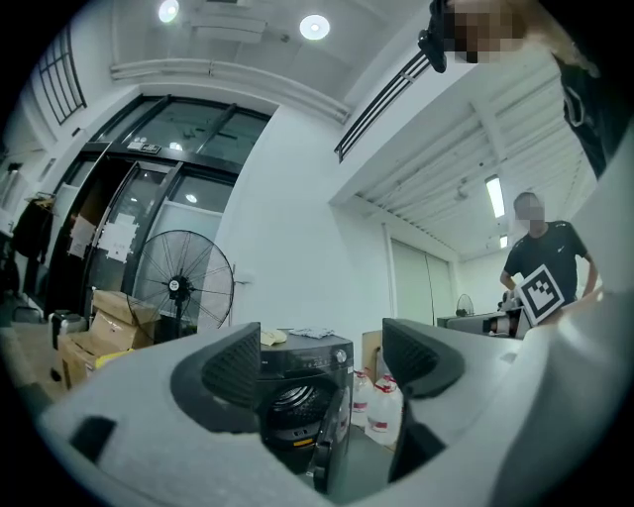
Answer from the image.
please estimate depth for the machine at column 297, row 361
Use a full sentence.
The distance from the camera to the machine at column 297, row 361 is 0.6 m.

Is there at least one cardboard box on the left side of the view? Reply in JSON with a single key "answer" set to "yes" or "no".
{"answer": "yes"}

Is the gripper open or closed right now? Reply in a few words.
It is open.

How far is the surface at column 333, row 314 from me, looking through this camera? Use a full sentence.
The distance between the lens and the surface at column 333, row 314 is 1.6 m.

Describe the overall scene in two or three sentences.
This is a wide-angle view of an indoor room with white walls and bright ceiling lights. A dark front-loading washing machine with its door open stands ahead, with a large black fan and cardboard boxes to the left. On the right, a person in a dark shirt is near a square black-and-white marker board.

